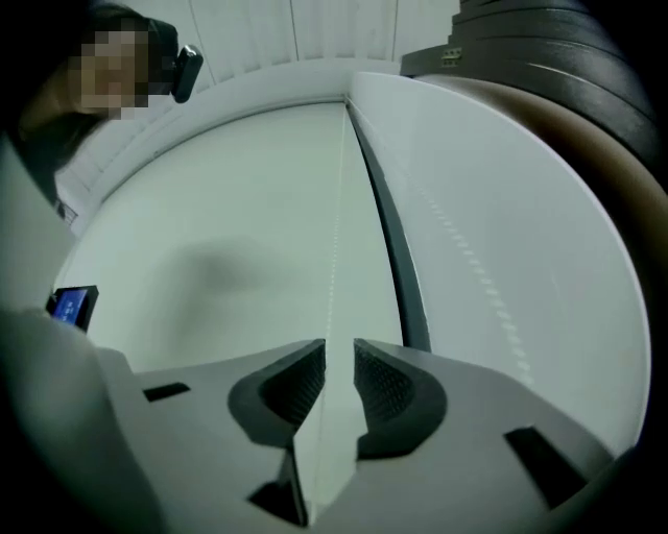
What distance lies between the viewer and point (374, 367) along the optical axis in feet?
0.258

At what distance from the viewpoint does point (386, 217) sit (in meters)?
0.337

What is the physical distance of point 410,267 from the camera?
279 mm

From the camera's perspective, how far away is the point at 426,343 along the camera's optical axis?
0.218 meters

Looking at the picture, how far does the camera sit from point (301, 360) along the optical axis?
0.076 metres

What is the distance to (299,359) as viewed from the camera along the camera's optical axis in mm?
75

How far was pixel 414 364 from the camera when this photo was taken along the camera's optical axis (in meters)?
0.061

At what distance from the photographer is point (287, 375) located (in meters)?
0.064

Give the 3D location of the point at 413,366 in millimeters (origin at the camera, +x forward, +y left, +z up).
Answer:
(59, -35, -46)

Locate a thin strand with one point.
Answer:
(335, 239)
